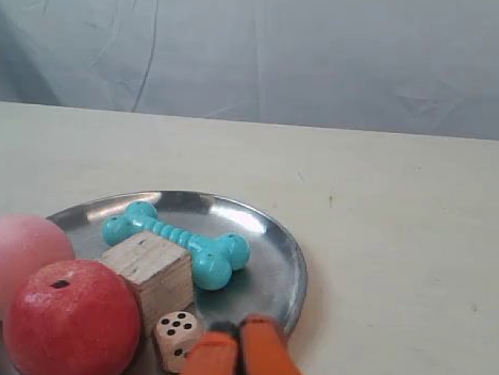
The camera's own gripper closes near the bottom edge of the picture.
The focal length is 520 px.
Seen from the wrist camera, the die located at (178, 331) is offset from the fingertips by 3.9 centimetres to the left.
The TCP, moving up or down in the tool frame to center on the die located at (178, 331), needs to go 11.2 centimetres down.
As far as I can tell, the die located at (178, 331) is 33.8 centimetres from the camera.
